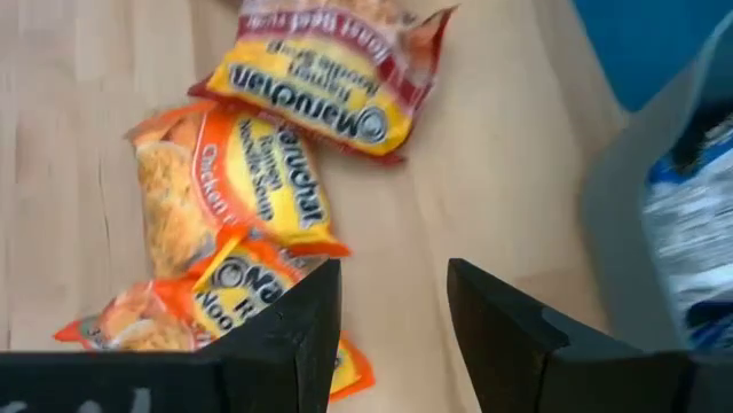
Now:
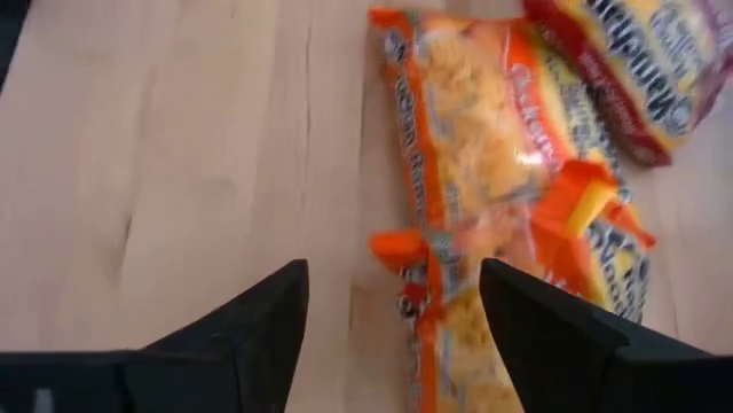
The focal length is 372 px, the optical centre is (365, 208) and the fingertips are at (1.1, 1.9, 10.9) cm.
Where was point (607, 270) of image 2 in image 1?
[212, 309]
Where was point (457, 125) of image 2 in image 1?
[156, 215]
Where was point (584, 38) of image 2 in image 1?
[249, 104]
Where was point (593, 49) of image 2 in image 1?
[262, 109]
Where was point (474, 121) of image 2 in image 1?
[165, 209]
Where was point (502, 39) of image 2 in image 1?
[198, 127]
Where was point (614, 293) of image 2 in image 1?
[223, 323]
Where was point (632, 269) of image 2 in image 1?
[248, 298]
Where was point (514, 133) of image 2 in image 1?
[195, 208]
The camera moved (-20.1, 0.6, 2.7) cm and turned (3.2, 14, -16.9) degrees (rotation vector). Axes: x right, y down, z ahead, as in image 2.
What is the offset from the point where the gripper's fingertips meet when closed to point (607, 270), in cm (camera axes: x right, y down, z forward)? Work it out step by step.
In image 1: (212, 309)
Lens distortion: small
Corrected for the turn = (212, 309) rotated by (-3.2, -14, 16.9) degrees = (57, 277)
Shift in x = 57 - 607 = -550 px
Pixels from centre = 57 - 365 = -308 px
Depth = (focal length · move right - pixels from centre · move ahead) / shift = (372 · (-20.1) - (-308) · 2.7) / (-550) = (-7477.2 - (-831.6)) / (-550) = -6645.6 / (-550) = 12.1 cm
Right of the camera = (x - centre x) · depth / focal length = (607 - 365) · 12.1 / 372 = 7.9 cm
Down from the camera = (y - centre y) · depth / focal length = (270 - 208) · 12.1 / 372 = 2.0 cm
From the fingertips = (right, down, depth) - fingertips = (7.9, 2.0, 12.1) - (1.1, 1.9, 10.9) = (6.8, 0.1, 1.2) cm
Is that point where the fingertips would close? no
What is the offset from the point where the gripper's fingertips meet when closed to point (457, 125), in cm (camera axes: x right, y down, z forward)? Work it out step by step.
In image 1: (156, 215)
Lens distortion: small
Corrected for the turn = (156, 215) rotated by (-3.2, -14, 16.9) degrees = (22, 151)
Shift in x = 22 - 457 = -435 px
Pixels from centre = 22 - 365 = -343 px
Depth = (focal length · move right - pixels from centre · move ahead) / shift = (372 · (-20.1) - (-343) · 2.7) / (-435) = (-7477.2 - (-926.1)) / (-435) = -6551.1 / (-435) = 15.1 cm
Right of the camera = (x - centre x) · depth / focal length = (457 - 365) · 15.1 / 372 = 3.7 cm
Down from the camera = (y - centre y) · depth / focal length = (125 - 208) · 15.1 / 372 = -3.4 cm
From the fingertips = (right, down, depth) - fingertips = (3.7, -3.4, 15.1) - (1.1, 1.9, 10.9) = (2.6, -5.3, 4.2) cm
Is that point where the fingertips would close? no
